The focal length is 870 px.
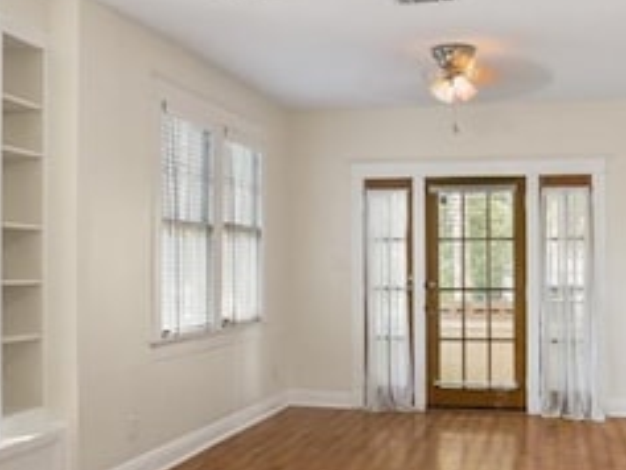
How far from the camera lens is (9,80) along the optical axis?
4.87 m

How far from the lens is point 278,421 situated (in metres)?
7.49

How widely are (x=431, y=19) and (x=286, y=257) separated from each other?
11.6ft

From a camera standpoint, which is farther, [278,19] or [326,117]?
[326,117]

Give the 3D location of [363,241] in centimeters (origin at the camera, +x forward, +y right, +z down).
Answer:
(815, 48, 7)

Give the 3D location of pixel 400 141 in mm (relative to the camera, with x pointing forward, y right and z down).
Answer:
(8158, 824, -863)

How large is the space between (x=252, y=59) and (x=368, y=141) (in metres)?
2.16

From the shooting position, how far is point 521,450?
6.19 m

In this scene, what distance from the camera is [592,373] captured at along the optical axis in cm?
744

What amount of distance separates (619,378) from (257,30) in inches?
177

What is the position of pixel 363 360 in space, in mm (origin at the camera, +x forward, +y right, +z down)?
(8065, 478, 1183)

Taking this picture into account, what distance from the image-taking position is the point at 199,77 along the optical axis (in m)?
6.39

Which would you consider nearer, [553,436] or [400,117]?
[553,436]

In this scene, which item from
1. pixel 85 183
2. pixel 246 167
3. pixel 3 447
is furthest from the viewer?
pixel 246 167

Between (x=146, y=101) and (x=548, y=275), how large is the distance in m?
3.94

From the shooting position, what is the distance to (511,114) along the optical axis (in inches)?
310

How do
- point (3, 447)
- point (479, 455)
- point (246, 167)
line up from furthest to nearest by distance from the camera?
point (246, 167)
point (479, 455)
point (3, 447)

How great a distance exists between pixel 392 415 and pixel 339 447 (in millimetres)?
1397

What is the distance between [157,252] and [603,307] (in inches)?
162

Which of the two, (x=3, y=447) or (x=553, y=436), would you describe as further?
(x=553, y=436)

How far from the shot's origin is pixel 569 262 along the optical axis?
25.1 feet

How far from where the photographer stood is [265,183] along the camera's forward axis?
7.79 meters

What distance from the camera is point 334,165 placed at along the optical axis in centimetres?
834
